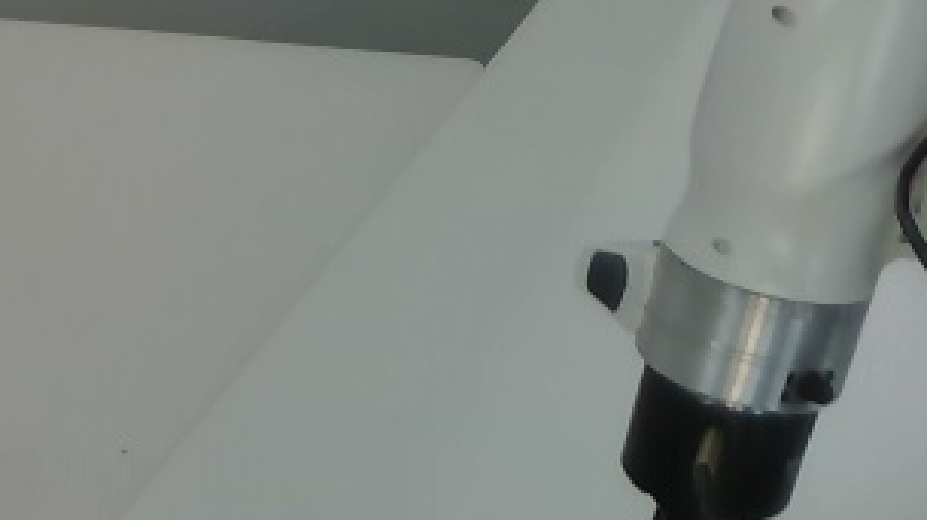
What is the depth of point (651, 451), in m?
0.757
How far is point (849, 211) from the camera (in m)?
0.692
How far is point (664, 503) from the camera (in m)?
0.758
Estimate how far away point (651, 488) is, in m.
0.760
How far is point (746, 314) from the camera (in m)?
0.709
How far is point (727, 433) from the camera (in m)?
0.740
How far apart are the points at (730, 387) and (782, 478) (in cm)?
5.6
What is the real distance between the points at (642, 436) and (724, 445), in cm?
3.7
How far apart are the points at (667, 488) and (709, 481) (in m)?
0.018
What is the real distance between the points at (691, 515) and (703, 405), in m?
0.045
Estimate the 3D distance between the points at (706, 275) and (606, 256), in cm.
8.0
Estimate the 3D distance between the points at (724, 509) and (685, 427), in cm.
3.9
